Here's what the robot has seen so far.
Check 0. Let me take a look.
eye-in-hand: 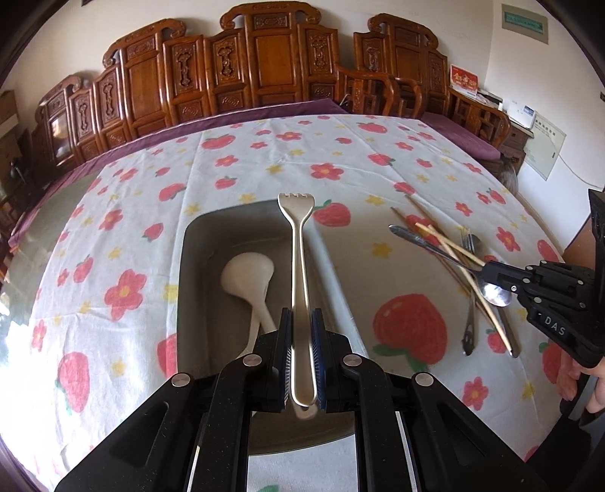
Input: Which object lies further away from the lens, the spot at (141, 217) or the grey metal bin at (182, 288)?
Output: the spot at (141, 217)
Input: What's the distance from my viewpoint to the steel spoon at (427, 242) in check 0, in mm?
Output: 264 mm
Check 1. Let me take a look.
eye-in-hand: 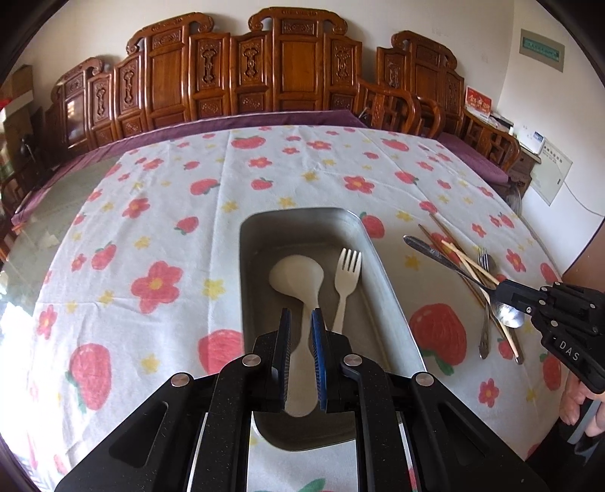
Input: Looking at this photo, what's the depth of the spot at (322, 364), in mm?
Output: 80 mm
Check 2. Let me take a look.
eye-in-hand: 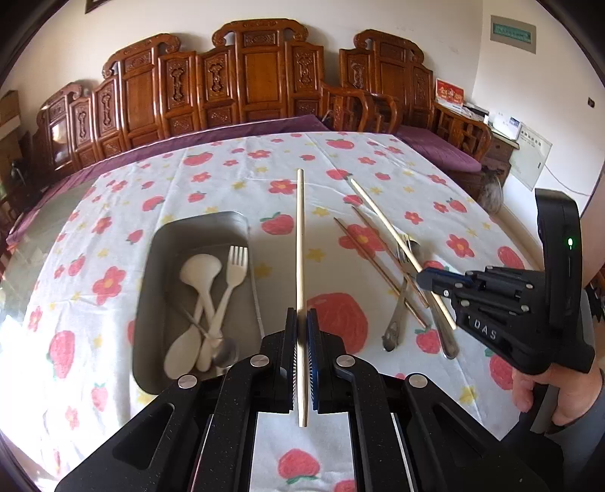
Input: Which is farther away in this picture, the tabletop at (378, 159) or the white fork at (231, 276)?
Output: the tabletop
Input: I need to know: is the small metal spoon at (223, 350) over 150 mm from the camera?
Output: yep
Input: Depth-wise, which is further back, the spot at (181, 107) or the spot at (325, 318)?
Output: the spot at (181, 107)
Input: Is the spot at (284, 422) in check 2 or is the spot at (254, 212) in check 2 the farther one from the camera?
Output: the spot at (254, 212) in check 2
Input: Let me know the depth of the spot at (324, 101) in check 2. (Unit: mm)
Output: 1066 mm
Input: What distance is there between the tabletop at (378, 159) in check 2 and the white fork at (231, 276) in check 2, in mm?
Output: 467 mm
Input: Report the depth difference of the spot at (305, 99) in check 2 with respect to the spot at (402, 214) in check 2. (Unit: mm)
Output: 706 mm
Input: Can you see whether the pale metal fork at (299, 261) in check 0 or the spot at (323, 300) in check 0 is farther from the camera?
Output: the spot at (323, 300) in check 0
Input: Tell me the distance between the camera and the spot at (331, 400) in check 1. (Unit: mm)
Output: 66 mm
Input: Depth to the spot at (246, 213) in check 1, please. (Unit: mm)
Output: 311 mm
